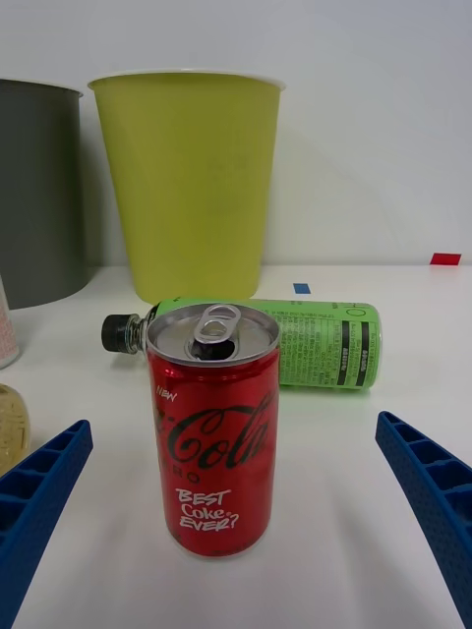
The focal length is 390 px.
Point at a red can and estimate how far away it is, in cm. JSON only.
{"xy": [214, 428], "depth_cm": 13.9}
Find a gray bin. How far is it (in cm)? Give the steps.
Location: (39, 186)
Endpoints: (43, 84), (43, 303)
Size in the image = 303 − 84 = 219 px
True size ≈ 22.9 cm
Distance = focal length × true size ÷ size in the image = 390 × 22.9 ÷ 219 = 40.8 cm
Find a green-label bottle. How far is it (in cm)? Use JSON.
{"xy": [295, 341], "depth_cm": 26.5}
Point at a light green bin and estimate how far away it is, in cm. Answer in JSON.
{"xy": [192, 182], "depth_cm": 36.8}
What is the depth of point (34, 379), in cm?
30.7
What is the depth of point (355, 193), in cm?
54.8
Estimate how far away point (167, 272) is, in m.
0.421
